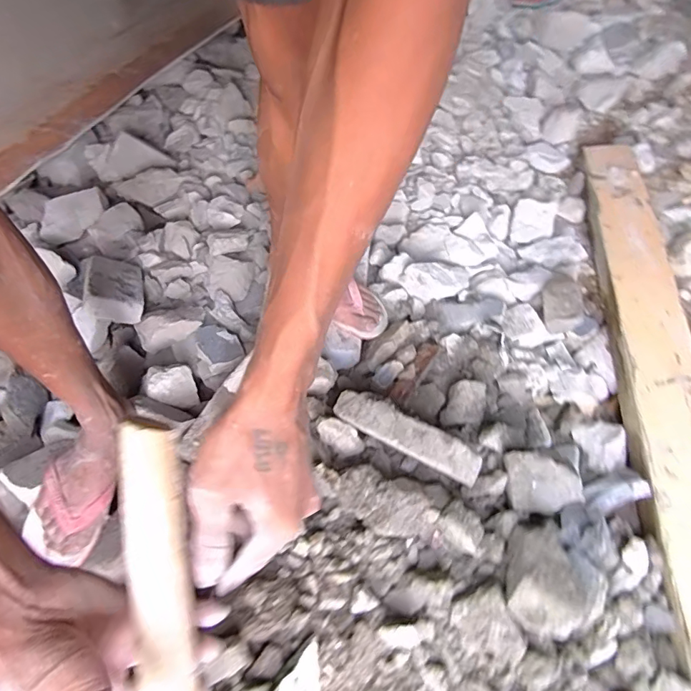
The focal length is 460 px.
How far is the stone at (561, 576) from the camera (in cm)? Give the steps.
Endpoints: (552, 522), (552, 640)
Physical size ≈ 15.3 cm
Size in the image = 640 − 522 = 118 px
Depth = focal length × physical size / size in the image = 460 × 15.3 / 118 = 59.6 cm
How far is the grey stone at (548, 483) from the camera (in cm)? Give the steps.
Endpoints: (506, 486), (583, 486)
Physical size ≈ 11.3 cm
Size in the image = 583 − 506 = 77 px
Depth = focal length × physical size / size in the image = 460 × 11.3 / 77 = 67.5 cm
